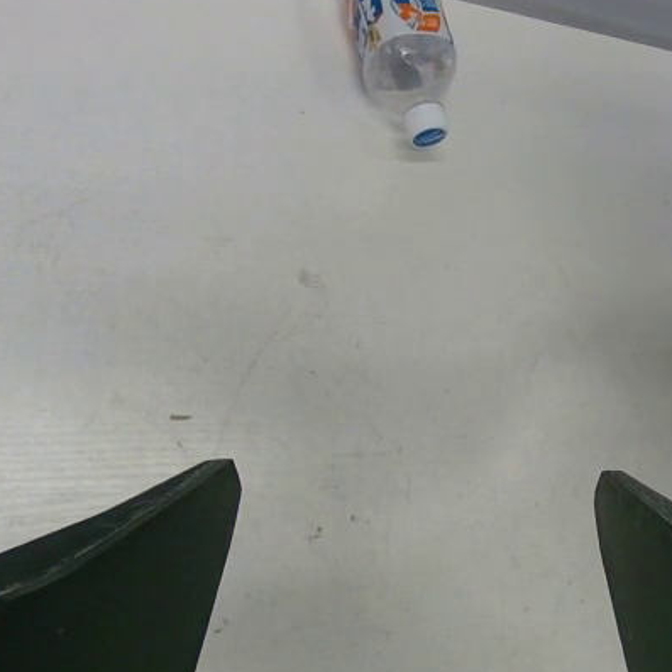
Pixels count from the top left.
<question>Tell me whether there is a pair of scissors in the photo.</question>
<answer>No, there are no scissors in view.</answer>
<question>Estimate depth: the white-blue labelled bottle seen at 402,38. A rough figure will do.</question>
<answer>46 cm</answer>
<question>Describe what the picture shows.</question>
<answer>A clear plastic bottle with a white cap and a colourful label lies on a scuffed white surface, with two dark gripper fingers at the lower edges.</answer>
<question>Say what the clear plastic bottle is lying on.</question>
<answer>A white, scuffed surface</answer>
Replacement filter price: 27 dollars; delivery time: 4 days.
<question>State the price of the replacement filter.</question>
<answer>The replacement filter costs 27 dollars.</answer>
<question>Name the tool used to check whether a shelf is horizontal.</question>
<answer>A spirit level</answer>
